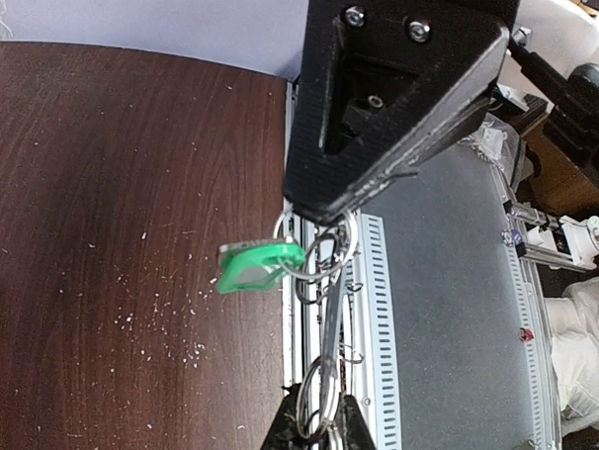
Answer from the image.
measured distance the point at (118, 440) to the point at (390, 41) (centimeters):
40
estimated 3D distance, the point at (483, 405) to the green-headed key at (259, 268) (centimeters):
54
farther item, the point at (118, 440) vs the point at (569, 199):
point at (569, 199)
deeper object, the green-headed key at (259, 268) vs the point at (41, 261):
point at (41, 261)
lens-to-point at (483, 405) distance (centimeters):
43
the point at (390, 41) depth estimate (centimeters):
9
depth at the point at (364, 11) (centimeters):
9
